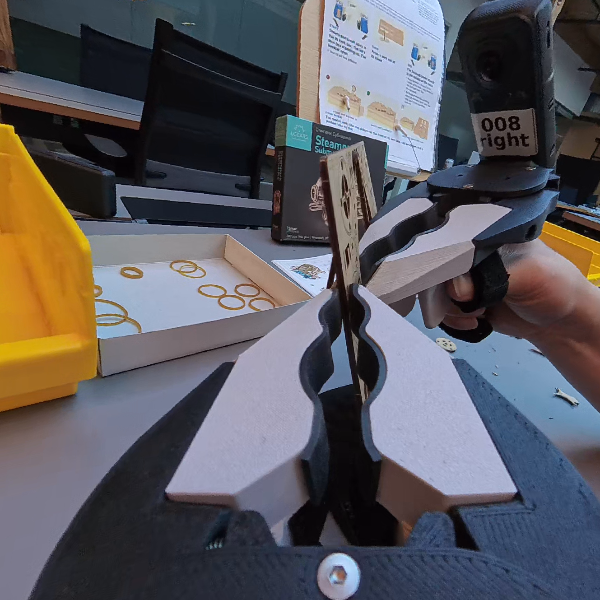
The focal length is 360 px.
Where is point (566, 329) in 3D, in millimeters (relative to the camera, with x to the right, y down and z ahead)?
(209, 24, 252)

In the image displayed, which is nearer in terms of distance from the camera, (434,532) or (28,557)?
(434,532)

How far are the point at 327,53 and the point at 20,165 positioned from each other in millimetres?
471

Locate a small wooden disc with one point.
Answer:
(446, 344)

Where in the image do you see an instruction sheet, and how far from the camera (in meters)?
(380, 54), 0.651 meters

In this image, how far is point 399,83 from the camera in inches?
26.82

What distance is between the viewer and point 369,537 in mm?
181

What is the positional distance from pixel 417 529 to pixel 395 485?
11 mm

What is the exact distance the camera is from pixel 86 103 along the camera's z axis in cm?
165.9

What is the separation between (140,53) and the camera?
7.784 feet

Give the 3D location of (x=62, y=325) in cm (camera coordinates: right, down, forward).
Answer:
(-14.8, 1.9, 26.2)

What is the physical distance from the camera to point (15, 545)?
0.170 m

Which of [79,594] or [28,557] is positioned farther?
[28,557]

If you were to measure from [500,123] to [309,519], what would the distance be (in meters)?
0.257

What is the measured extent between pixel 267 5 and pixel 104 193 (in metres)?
4.358

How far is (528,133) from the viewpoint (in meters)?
0.204

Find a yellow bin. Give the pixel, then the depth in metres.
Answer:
(10, 312), 0.309 metres

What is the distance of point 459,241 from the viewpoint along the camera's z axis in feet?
0.536

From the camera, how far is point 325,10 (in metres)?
0.589

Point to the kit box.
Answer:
(314, 183)
